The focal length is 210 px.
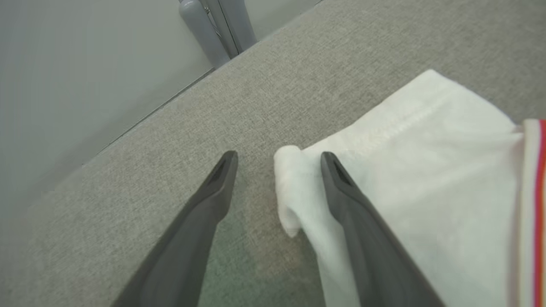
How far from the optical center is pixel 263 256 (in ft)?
0.295

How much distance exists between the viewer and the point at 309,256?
88 mm

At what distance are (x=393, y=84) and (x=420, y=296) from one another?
100 millimetres

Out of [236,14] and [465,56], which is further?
[236,14]

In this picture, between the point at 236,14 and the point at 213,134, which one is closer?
the point at 213,134

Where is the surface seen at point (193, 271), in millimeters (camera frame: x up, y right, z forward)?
(-39, -25, 63)

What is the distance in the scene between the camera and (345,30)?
0.447ft

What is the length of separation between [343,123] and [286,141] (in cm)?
3.1

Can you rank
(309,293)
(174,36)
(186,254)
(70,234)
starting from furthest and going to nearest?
(174,36)
(70,234)
(309,293)
(186,254)

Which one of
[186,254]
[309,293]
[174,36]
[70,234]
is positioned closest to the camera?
[186,254]

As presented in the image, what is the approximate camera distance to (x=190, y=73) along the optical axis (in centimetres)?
45.0

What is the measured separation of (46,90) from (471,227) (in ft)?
1.647

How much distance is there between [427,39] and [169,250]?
0.539 feet

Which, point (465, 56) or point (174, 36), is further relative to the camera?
point (174, 36)

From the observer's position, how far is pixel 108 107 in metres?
0.395

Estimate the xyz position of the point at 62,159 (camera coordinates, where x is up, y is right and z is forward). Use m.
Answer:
(-0.026, -0.445, 0.417)

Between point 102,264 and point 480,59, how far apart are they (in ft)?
0.748

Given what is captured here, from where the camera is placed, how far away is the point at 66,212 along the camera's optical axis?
0.118 m

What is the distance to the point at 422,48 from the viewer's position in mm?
118

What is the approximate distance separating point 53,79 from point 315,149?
1.382ft

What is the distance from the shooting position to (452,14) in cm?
12.5

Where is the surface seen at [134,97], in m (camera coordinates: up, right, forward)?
(0.100, -0.282, 0.414)

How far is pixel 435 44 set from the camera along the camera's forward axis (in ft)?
0.385
